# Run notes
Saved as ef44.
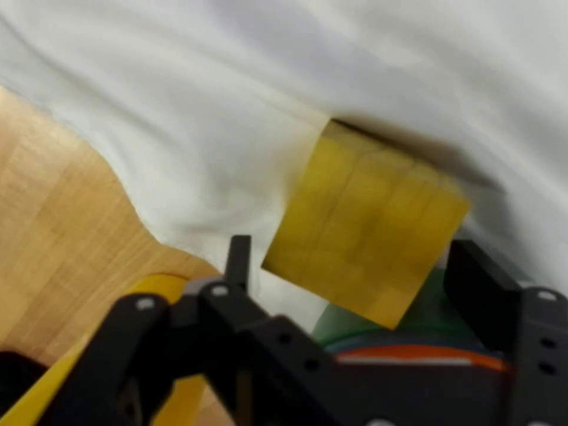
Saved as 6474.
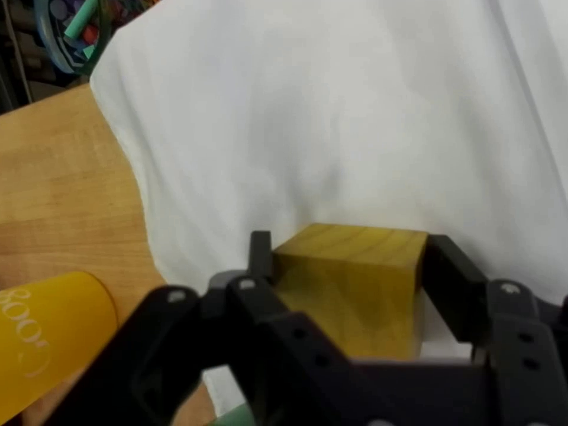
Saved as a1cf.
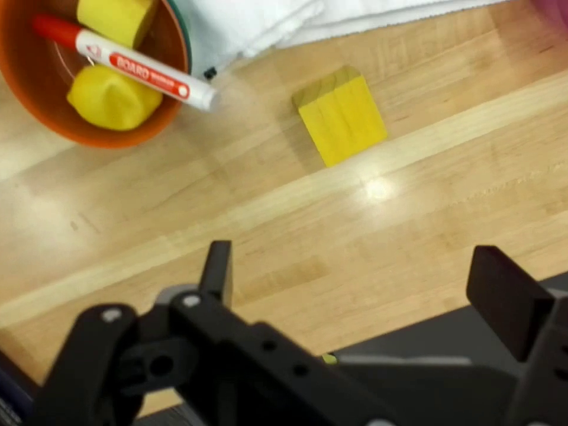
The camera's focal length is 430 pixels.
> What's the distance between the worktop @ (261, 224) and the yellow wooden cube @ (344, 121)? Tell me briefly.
Approximately 133 millimetres.
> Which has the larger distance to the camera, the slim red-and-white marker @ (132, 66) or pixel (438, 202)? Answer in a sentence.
Pixel (438, 202), it's more distant.
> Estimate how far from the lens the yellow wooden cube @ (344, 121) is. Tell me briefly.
About 314 millimetres from the camera.
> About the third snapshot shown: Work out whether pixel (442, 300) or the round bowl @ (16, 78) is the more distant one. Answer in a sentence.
Pixel (442, 300) is the farther one.
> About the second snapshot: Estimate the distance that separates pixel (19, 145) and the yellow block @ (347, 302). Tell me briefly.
Looks like 270 millimetres.
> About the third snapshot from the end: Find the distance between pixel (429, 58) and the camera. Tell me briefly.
Close to 155 millimetres.
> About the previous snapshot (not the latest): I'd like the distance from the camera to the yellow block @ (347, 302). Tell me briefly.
151 millimetres, roughly.
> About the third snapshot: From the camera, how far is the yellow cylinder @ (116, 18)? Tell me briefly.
About 264 millimetres.
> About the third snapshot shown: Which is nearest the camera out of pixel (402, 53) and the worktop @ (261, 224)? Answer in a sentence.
It's pixel (402, 53).
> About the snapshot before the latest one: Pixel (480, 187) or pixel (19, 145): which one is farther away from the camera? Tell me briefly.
pixel (19, 145)
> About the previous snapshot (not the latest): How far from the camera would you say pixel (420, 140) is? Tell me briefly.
Close to 171 millimetres.
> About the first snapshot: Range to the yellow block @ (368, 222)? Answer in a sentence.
I'd estimate 135 millimetres.
